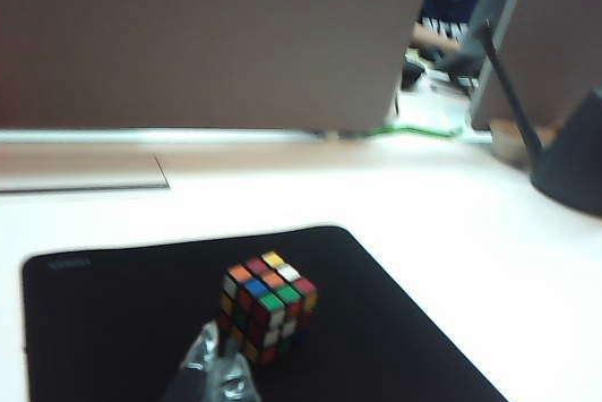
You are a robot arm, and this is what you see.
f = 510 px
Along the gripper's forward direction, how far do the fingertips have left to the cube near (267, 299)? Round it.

Approx. 0.23 m.

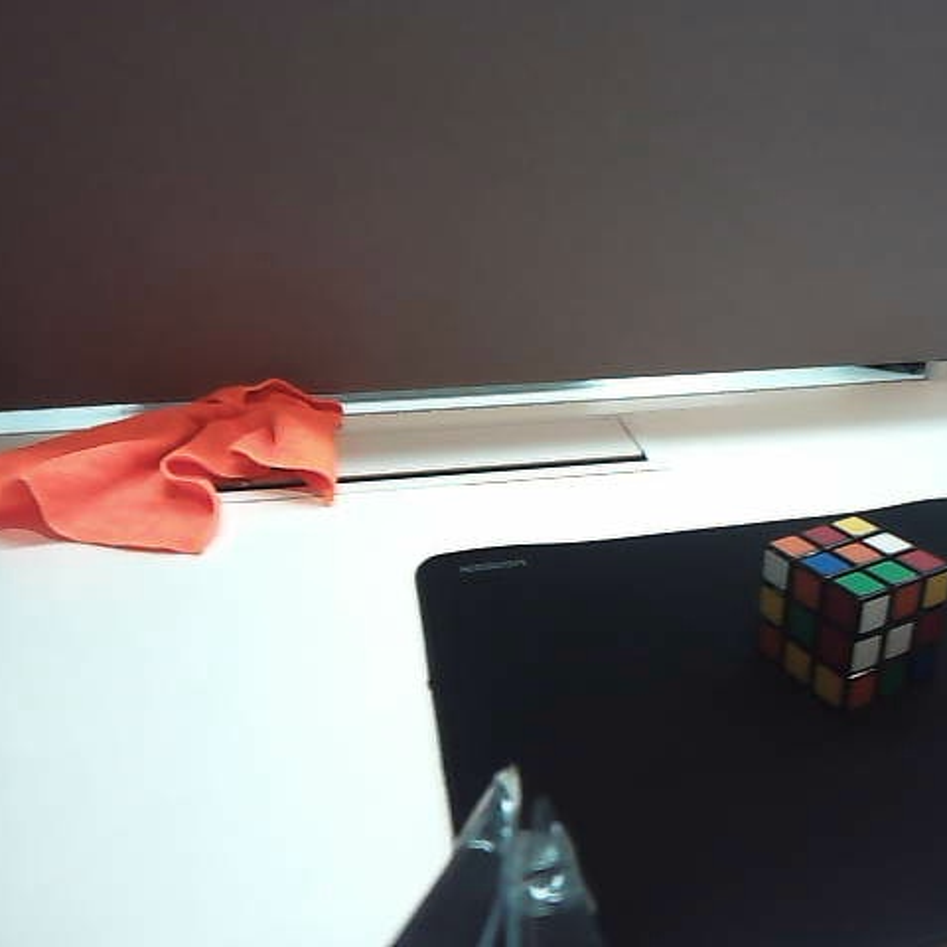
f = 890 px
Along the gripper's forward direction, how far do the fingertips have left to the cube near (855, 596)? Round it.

Approx. 0.23 m.

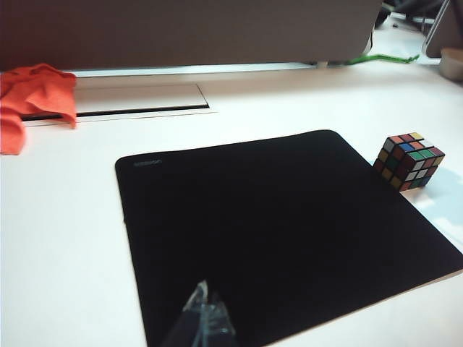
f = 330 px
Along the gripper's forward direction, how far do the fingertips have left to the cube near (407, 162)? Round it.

Approx. 0.33 m.

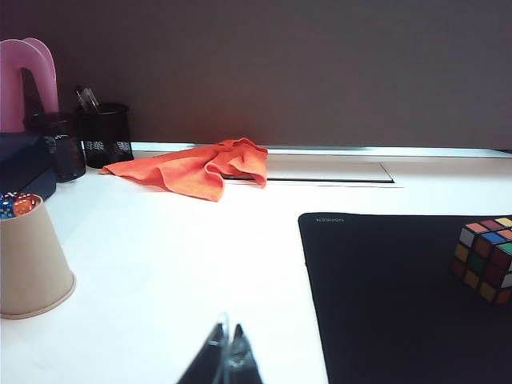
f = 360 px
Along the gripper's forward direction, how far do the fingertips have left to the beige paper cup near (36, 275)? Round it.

Approx. 0.18 m.

